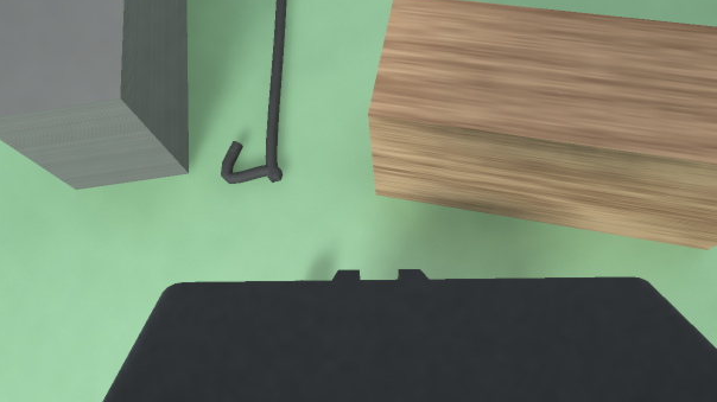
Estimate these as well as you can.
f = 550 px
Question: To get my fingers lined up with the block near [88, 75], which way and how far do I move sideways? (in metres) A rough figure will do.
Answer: left: 0.10

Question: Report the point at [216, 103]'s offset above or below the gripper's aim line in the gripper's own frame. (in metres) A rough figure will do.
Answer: up: 0.01

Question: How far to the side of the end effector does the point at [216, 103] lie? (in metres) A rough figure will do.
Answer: left: 0.07

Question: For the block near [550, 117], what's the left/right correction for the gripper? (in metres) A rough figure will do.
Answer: right: 0.06

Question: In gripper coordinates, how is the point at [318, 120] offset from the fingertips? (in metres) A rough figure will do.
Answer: left: 0.02, up: 0.01 and forward: 0.14

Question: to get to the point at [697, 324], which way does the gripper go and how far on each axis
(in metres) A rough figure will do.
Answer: right: 0.13, down: 0.06 and forward: 0.06

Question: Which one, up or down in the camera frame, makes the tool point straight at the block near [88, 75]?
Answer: up

